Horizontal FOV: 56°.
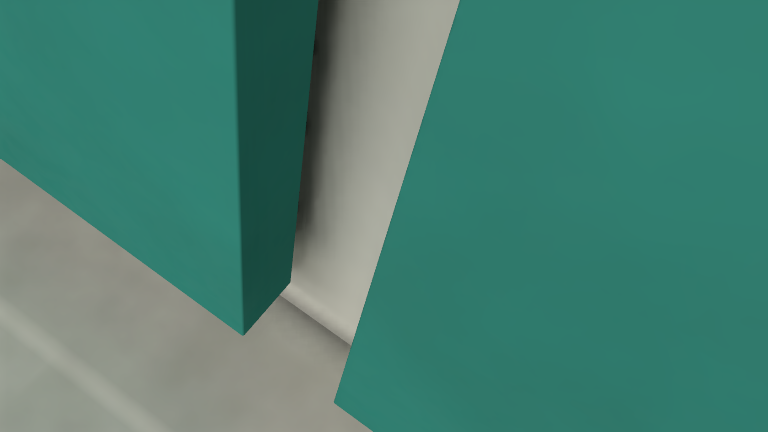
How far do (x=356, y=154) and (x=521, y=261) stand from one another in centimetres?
24.5

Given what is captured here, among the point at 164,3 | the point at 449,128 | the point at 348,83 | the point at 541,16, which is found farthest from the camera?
the point at 348,83

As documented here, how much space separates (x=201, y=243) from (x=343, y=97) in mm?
157

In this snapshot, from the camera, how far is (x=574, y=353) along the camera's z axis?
35.5 centimetres

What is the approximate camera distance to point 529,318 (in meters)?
0.36

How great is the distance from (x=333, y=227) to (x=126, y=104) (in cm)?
24.1

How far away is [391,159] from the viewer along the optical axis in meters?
0.53

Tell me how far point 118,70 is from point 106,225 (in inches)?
10.40

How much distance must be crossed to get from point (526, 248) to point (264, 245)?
280 millimetres

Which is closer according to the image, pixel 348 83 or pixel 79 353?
pixel 348 83

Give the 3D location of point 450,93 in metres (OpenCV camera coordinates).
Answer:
(0.026, -0.047, 0.279)

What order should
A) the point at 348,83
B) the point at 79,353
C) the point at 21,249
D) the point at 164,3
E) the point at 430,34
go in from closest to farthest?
1. the point at 164,3
2. the point at 430,34
3. the point at 348,83
4. the point at 79,353
5. the point at 21,249

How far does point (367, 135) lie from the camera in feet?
1.72

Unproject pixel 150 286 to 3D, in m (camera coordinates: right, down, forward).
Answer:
(-0.266, 0.080, 0.821)

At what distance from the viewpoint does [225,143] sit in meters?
0.41

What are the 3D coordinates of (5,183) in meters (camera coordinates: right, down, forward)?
(-0.451, -0.039, 0.861)

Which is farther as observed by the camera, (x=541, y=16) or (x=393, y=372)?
(x=393, y=372)

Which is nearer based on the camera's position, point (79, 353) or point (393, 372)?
point (393, 372)

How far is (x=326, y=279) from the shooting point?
735 millimetres

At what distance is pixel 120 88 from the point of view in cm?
44.3

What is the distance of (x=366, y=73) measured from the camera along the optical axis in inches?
18.74

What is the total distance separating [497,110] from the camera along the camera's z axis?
0.27 metres

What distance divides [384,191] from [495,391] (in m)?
0.19
